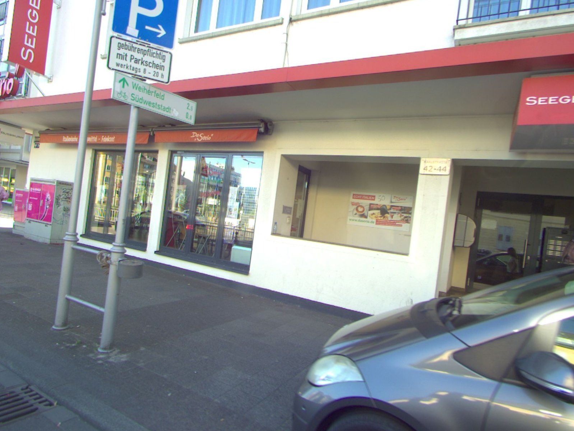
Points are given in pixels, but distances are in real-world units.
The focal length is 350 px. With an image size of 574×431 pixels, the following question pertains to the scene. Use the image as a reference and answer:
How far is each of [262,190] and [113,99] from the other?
400 centimetres

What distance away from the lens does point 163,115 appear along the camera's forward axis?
11.9 ft

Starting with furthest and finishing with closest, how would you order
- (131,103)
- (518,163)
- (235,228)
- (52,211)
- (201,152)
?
1. (52,211)
2. (201,152)
3. (235,228)
4. (518,163)
5. (131,103)

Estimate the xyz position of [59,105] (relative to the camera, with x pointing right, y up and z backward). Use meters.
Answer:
(-5.06, 2.36, -7.72)

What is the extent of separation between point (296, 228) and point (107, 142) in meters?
5.20

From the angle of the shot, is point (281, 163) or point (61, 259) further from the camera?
point (61, 259)

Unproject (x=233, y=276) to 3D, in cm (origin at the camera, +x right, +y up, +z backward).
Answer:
(-110, -120, -715)

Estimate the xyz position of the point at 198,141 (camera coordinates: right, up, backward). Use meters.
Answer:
(-1.84, 1.48, -7.34)

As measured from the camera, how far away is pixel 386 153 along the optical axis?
19.5ft

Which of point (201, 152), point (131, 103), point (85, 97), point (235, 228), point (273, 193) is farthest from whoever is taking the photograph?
point (201, 152)

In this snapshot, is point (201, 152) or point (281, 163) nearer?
point (281, 163)

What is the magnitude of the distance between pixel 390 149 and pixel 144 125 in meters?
5.92

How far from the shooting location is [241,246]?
7308 mm

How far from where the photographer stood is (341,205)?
8.36m

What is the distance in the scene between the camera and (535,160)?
5022 mm

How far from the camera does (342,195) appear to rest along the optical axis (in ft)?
27.4

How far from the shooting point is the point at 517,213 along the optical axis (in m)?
13.5

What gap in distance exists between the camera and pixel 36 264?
692 cm

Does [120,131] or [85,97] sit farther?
[120,131]

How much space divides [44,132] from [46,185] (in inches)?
65.0

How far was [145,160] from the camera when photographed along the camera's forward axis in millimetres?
14486

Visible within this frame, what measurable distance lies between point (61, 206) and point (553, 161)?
11002 millimetres

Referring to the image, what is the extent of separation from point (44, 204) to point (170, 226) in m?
4.18
